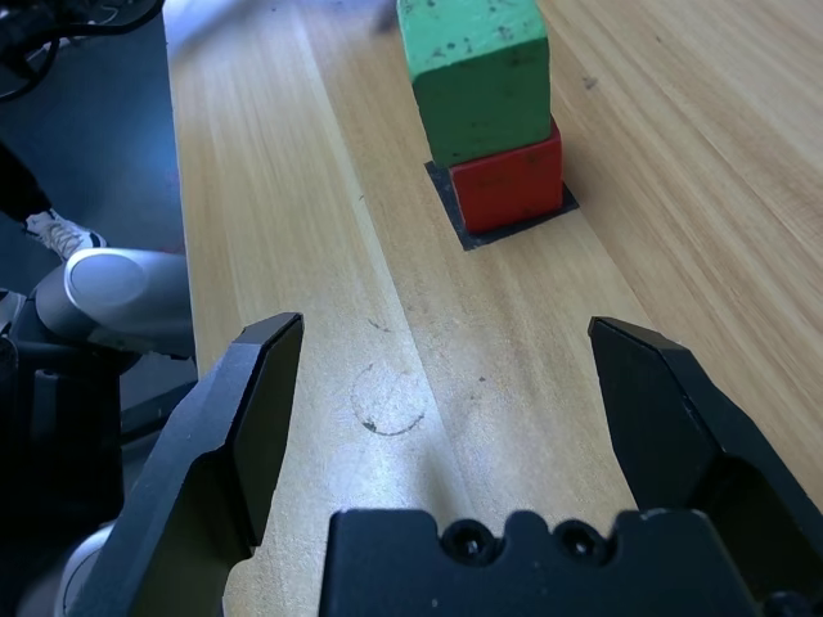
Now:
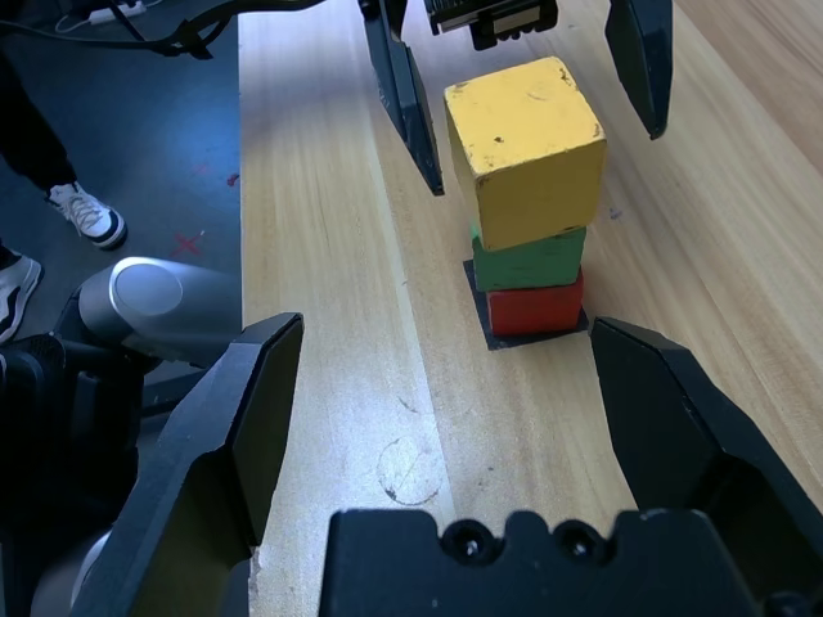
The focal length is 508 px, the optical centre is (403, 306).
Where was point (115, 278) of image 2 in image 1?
[69, 272]
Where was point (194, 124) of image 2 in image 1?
[162, 133]
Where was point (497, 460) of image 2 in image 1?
[488, 369]
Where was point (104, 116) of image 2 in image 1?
[71, 140]
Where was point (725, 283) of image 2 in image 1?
[730, 131]
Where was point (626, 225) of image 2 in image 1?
[605, 92]
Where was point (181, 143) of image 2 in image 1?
[152, 154]
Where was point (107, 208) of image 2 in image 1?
[87, 231]
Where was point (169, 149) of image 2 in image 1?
[140, 163]
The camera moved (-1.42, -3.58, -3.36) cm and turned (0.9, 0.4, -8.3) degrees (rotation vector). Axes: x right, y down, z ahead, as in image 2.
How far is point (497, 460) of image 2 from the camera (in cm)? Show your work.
Match in image 1: (488, 369)
Lens distortion: small
Corrected for the turn = (488, 369) rotated by (-0.9, -0.4, 8.3) degrees = (474, 388)
Shift in y = 388 − 460 = -72 px
Pixels from centre = 388 − 306 = 82 px
Depth = (focal length × move down − pixels from centre × move ahead) / shift = (508 × (-3.58) − 82 × (-3.36)) / (-72) = (-1818.64 − (-275.52)) / (-72) = -1543.12 / (-72) = 21.4 cm
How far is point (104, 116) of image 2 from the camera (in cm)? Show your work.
Match in image 1: (71, 140)
Lens distortion: small
Corrected for the turn = (71, 140) rotated by (-0.9, -0.4, 8.3) degrees = (95, 102)
Shift in y = 102 − 116 = -14 px
Pixels from centre = 102 − 306 = -204 px
Depth = (focal length × move down − pixels from centre × move ahead) / shift = (508 × (-3.58) − (-204) × (-3.36)) / (-14) = (-1818.64 − 685.44) / (-14) = -2504.08 / (-14) = 178.9 cm
